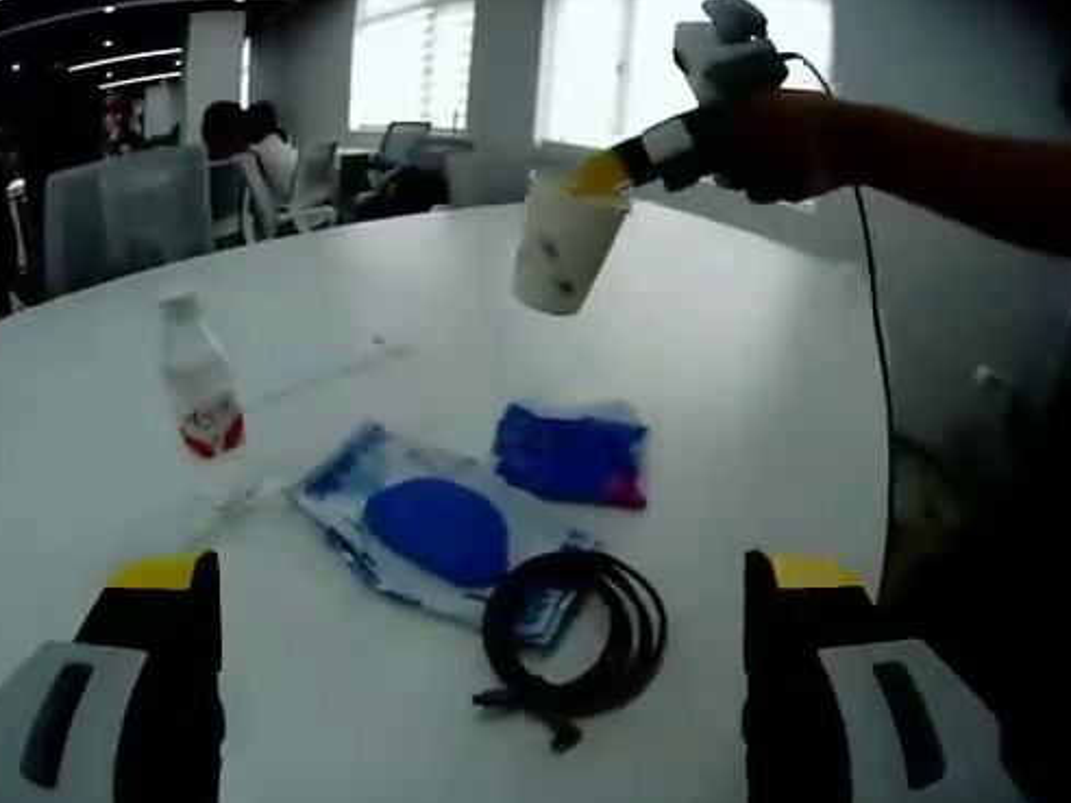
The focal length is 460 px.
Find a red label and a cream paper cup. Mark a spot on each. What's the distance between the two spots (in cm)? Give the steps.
Red label: at (212, 423), depth: about 25.6 cm
Cream paper cup: at (567, 246), depth: about 28.2 cm
Offset in the image plane: about 25.6 cm
Depth offset = 28.2 - 25.6 = 2.6 cm
Distance = sqrt(offset in the image plane^2 + depth offset^2) = sqrt(25.6^2 + 2.6^2) = 25.7 cm
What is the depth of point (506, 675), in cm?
20.6
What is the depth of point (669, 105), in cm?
226.7
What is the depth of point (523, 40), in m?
2.748
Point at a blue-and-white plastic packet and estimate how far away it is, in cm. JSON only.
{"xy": [412, 521], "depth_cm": 30.4}
